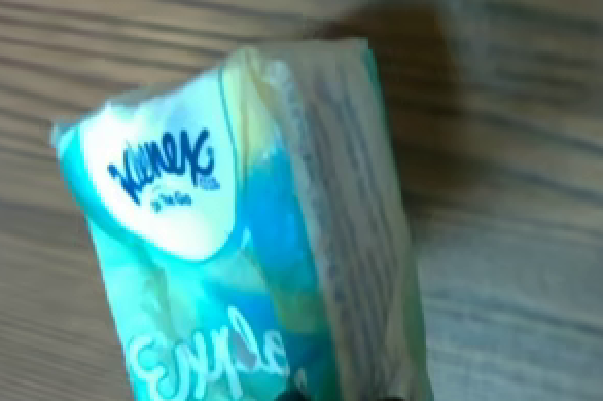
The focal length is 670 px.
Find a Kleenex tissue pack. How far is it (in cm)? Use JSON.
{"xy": [229, 169], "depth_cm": 8.3}
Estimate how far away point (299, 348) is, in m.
0.084
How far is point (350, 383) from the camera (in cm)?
8.4
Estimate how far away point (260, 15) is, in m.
0.138
